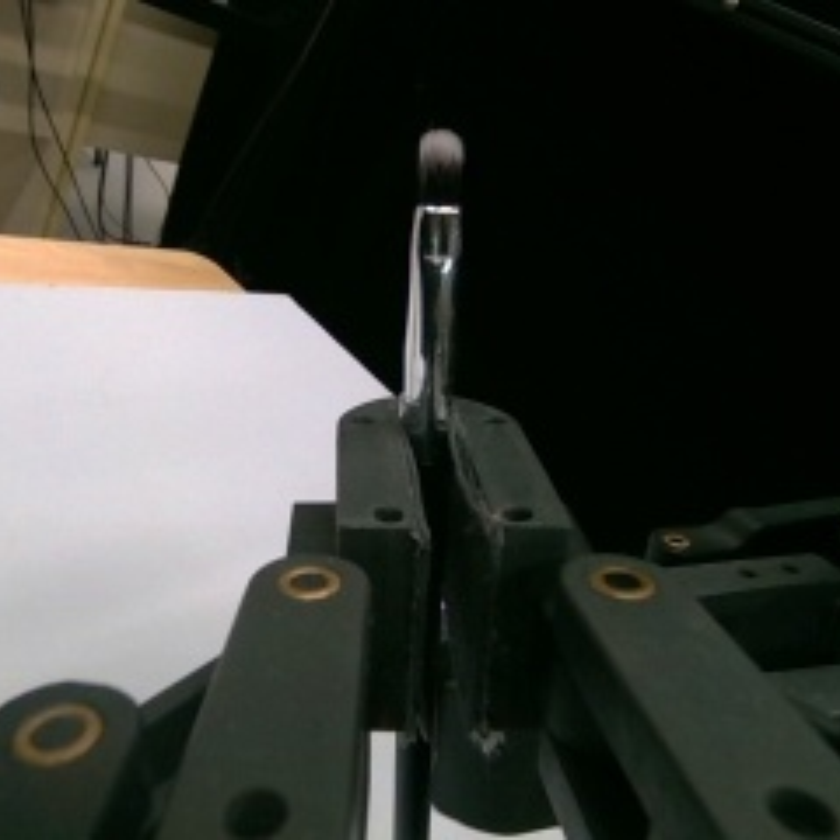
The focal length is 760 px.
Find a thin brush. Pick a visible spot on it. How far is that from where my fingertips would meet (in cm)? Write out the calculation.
Where the fingertips would meet: at (409, 471), depth ≈ 11.4 cm
Thin brush: at (439, 208), depth ≈ 9.4 cm
Ahead = object depth - fingertip depth = 9.4 - 11.4 = -2.0 cm
Right of the fingertips ≈ 0.2 cm
Down from the fingertips ≈ -3.4 cm
Total distance = √(ahead² + right² + down²) = √((-2.0)² + 0.2² + (-3.4)²) = 3.9 cm
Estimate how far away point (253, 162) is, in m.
1.393
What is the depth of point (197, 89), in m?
1.649
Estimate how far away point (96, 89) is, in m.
1.494
